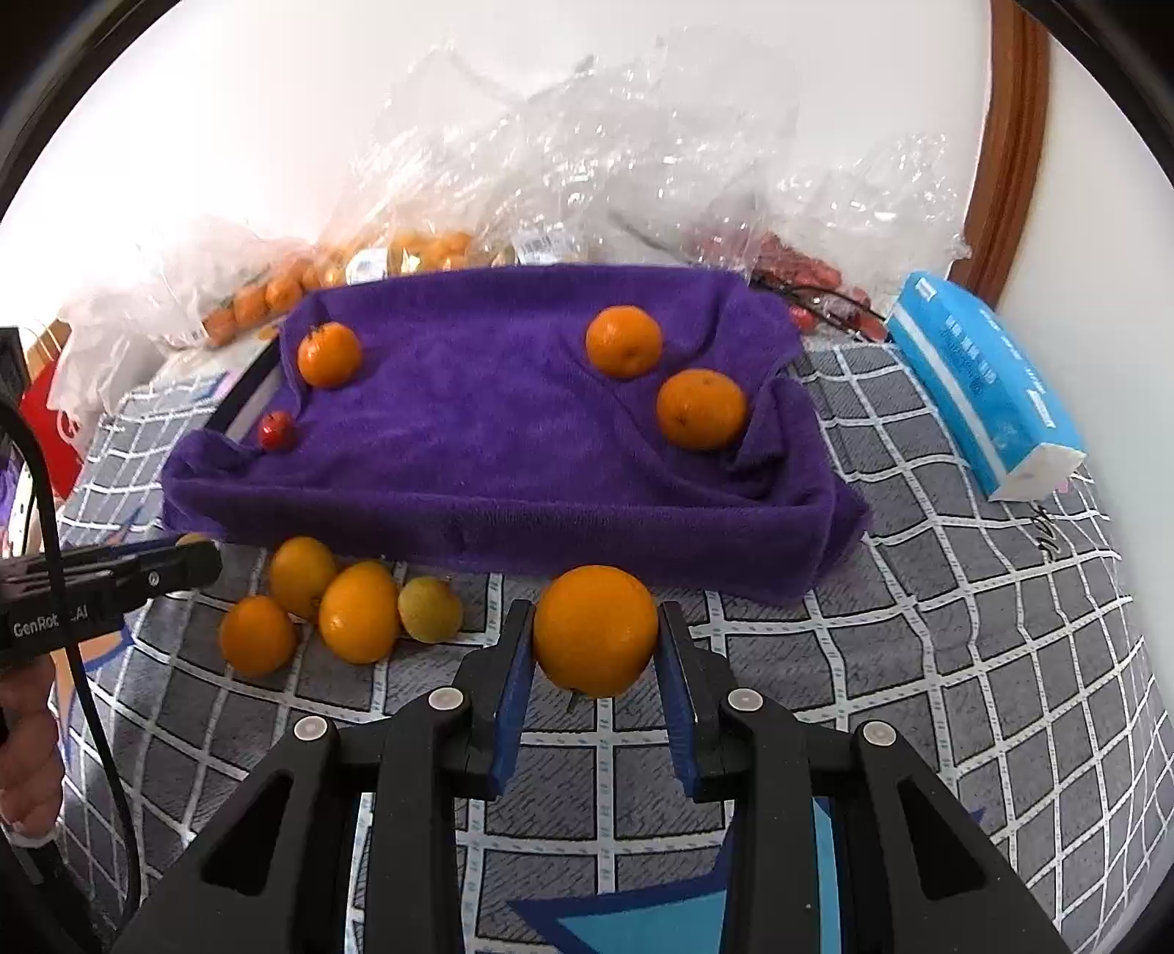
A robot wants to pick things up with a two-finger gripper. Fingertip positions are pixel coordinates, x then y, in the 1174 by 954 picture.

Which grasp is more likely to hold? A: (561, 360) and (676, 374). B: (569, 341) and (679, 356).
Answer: B

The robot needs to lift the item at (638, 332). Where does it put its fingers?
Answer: [[563, 345], [683, 352]]

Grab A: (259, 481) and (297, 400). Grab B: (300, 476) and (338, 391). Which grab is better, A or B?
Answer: A

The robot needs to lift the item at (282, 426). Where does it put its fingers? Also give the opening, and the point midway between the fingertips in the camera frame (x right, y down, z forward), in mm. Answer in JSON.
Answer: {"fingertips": [[261, 481], [298, 399]], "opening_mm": 65, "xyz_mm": [-184, -36, 215]}

